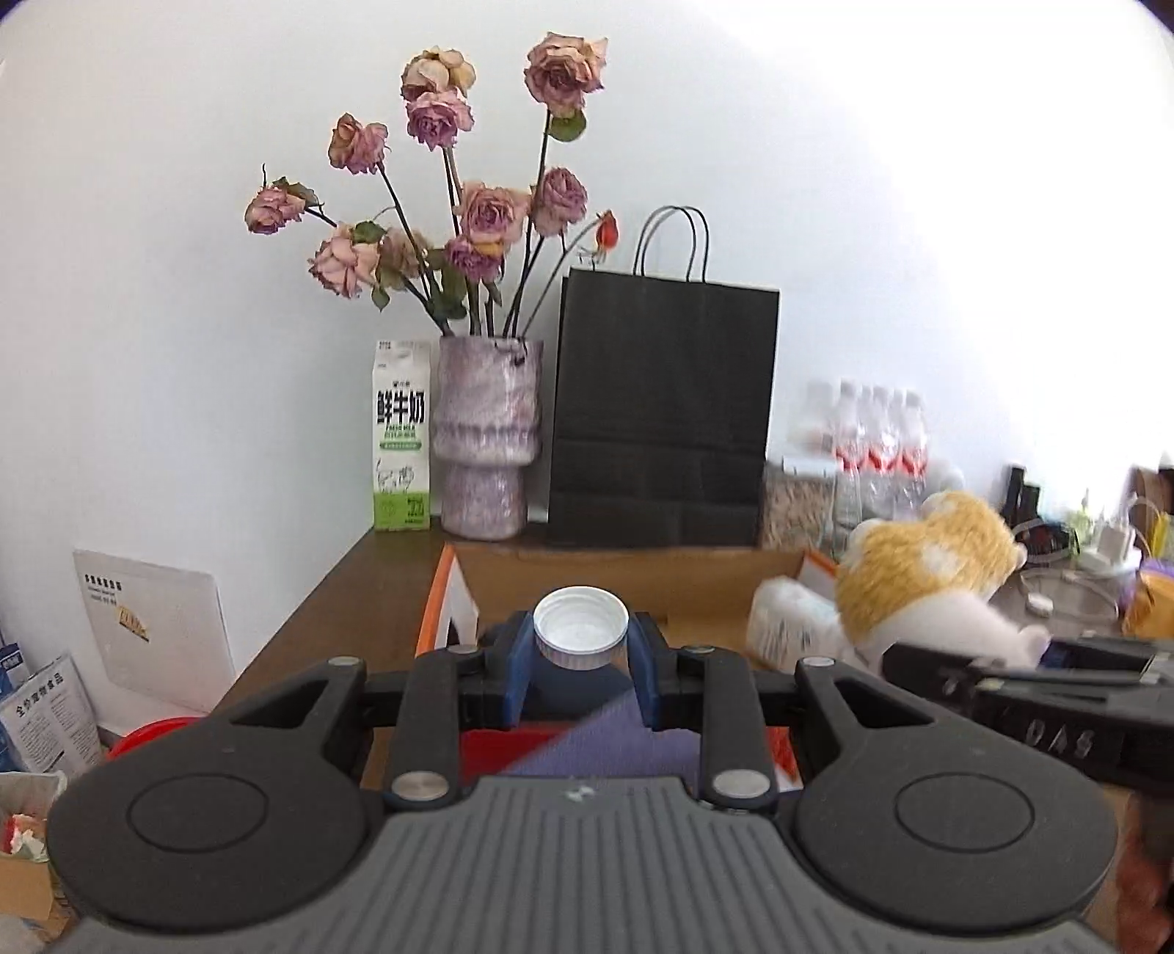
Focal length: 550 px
[request] If the milk carton at pixel <402, 437> were pushed sideways toward the image's nearest edge, would it go right or left?
A. right
B. left
[reply] B
[request] To fix the centring error on the milk carton at pixel <402, 437>, should the camera be rotated right or left?
A. left
B. right
[reply] A
[request] Because of the white bottle at pixel <789, 621>, which side of the frame is the risky lane, left or right?
A. left
B. right
[reply] B
